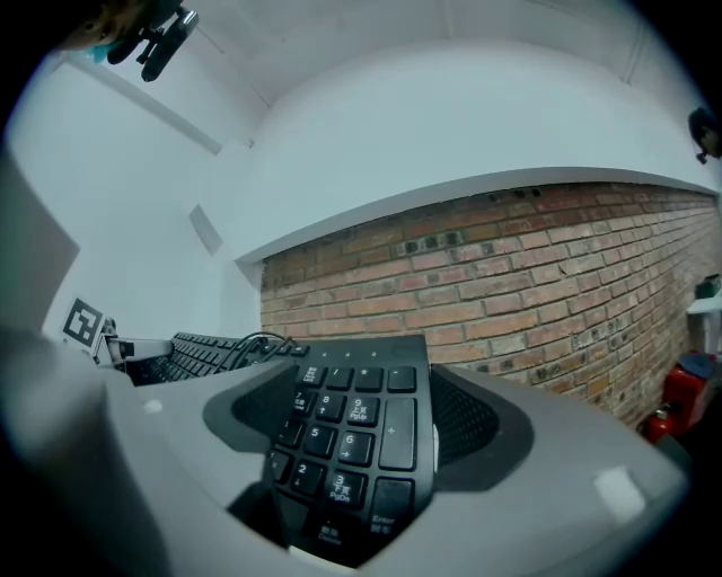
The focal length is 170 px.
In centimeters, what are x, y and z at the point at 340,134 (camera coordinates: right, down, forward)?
(-7.0, -56.8, 51.8)

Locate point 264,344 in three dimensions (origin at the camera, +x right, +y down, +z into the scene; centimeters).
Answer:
(-7.4, 4.6, 12.0)

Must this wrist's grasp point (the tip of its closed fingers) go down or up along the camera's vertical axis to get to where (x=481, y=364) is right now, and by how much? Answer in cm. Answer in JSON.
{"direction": "down", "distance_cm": 17.0}

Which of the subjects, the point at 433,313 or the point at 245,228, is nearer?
the point at 433,313

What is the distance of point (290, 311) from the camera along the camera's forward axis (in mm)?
683

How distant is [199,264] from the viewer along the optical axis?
63.0cm

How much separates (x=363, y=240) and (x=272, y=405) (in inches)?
23.53

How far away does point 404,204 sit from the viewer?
19.37 inches

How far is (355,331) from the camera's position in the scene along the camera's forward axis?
0.560 meters

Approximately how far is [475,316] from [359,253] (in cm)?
43.2

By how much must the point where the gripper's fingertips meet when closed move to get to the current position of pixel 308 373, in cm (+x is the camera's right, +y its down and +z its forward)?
(-2.4, 0.1, -1.0)

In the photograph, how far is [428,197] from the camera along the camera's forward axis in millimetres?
465

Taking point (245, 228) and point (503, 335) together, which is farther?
point (245, 228)

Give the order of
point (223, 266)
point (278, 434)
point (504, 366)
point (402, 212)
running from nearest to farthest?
point (278, 434) < point (504, 366) < point (402, 212) < point (223, 266)

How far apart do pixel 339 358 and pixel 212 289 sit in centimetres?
83.1

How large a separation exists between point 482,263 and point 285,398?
0.572m

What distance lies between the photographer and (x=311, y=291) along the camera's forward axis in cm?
66.1

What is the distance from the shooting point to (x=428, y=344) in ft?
1.537

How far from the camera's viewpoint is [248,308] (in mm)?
715

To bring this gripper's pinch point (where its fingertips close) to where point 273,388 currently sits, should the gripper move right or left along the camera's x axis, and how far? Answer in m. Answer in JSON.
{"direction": "left", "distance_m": 0.031}

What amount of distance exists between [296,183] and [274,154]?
338mm

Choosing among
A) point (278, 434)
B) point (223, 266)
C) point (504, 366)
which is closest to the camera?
point (278, 434)

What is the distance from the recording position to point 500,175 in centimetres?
35.1

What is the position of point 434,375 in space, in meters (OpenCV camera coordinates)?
(0.039, 0.046, 0.078)

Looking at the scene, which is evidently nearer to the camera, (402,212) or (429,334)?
(429,334)

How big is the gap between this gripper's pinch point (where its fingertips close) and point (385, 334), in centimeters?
43.7

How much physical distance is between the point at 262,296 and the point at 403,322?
2.183 feet
